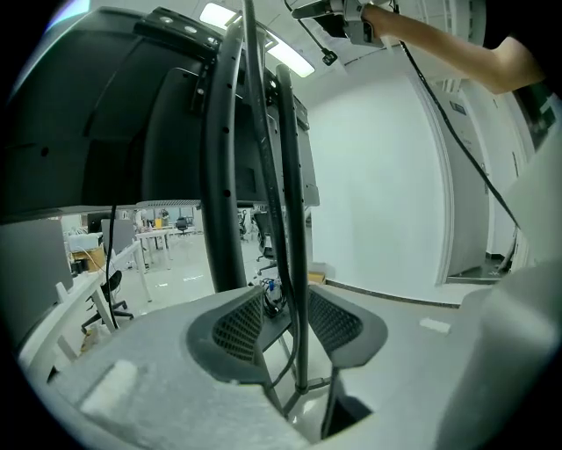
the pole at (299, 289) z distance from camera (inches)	13.2
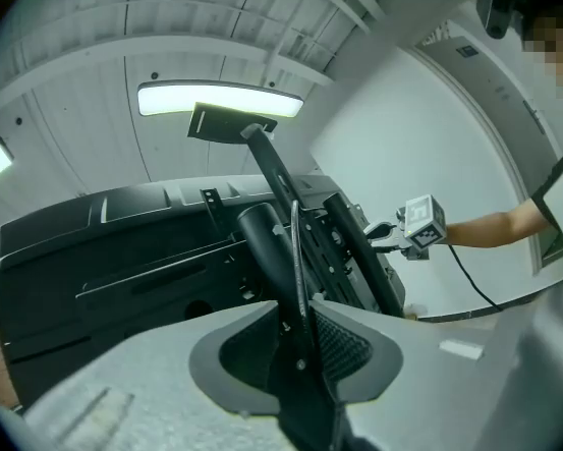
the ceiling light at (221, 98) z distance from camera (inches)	30.6
